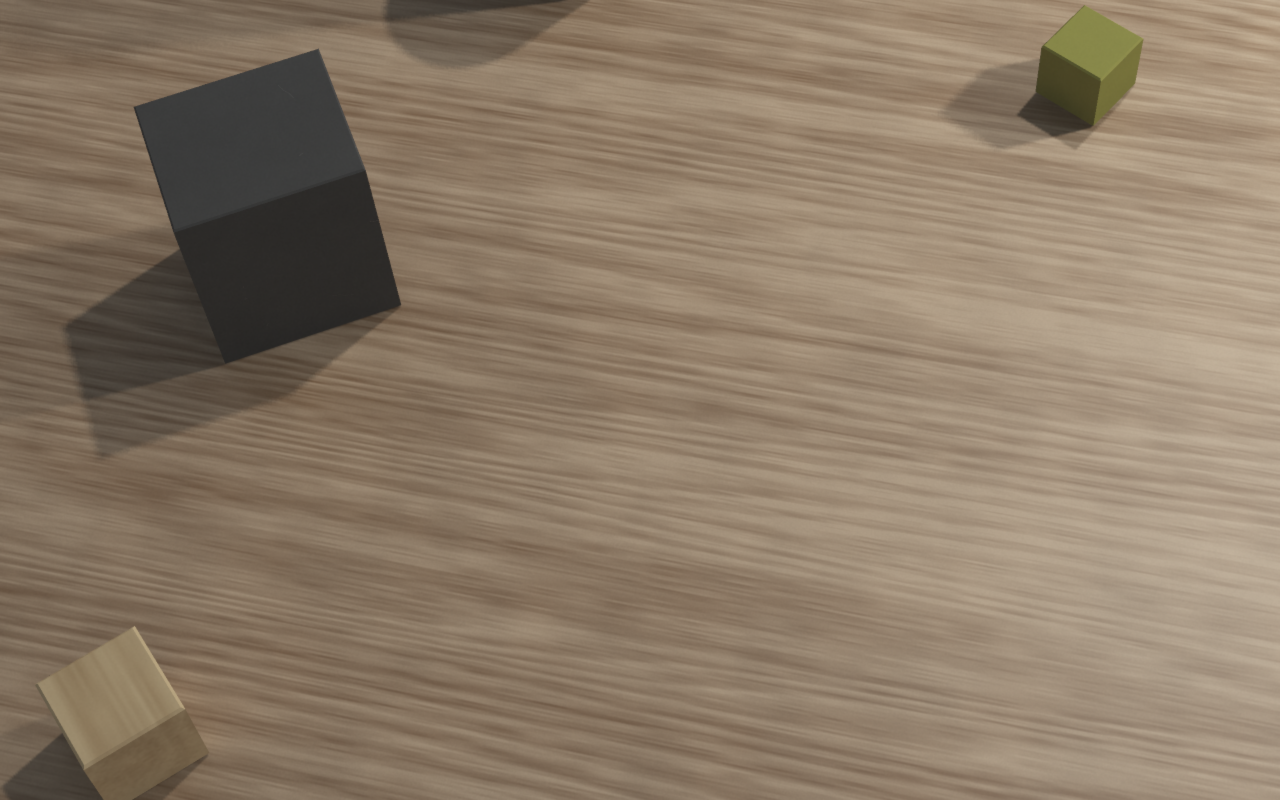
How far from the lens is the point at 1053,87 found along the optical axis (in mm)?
1019

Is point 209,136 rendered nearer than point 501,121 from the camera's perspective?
Yes

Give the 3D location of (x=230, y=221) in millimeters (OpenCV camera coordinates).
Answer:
(-166, -72, 904)

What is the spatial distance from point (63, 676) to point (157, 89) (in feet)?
1.089

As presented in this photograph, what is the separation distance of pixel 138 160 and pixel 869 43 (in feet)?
1.139

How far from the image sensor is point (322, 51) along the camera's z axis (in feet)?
3.520

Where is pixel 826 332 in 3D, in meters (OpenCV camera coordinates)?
(0.081, -0.029, 0.967)

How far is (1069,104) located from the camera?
102.0cm

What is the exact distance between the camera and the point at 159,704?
843 mm

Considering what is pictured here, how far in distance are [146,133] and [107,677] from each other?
0.749 ft

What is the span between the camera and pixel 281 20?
3.561 feet

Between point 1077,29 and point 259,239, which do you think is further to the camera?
point 1077,29

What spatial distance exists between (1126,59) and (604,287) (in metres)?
0.256

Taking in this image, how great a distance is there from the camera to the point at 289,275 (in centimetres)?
94.4

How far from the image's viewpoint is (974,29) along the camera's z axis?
1.055 m

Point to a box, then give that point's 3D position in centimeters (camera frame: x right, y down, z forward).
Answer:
[269,204], at (-15.0, -7.9, 90.4)

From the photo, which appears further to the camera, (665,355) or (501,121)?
(501,121)

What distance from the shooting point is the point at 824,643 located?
88.7cm
